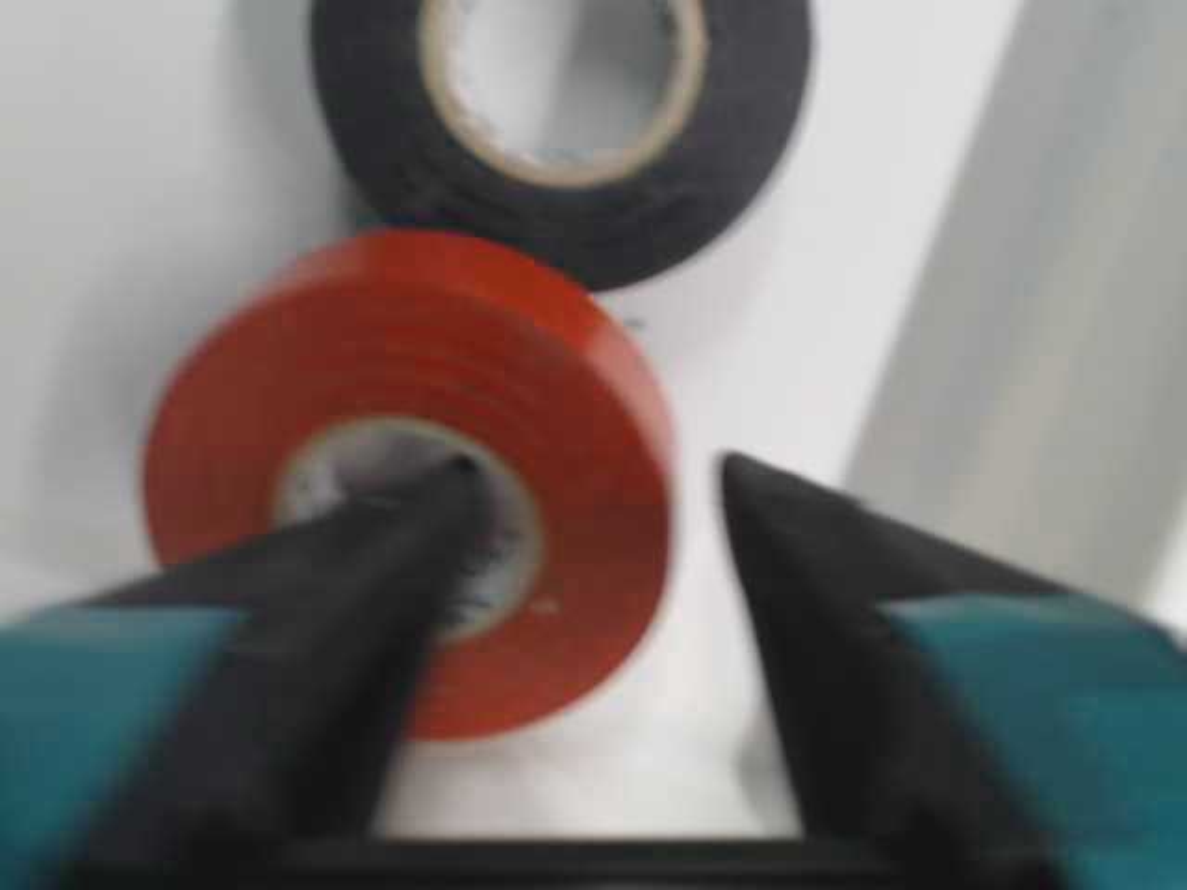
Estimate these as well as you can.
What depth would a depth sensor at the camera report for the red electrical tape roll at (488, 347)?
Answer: 142 millimeters
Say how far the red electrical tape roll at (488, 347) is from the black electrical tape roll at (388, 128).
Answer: 38 millimeters
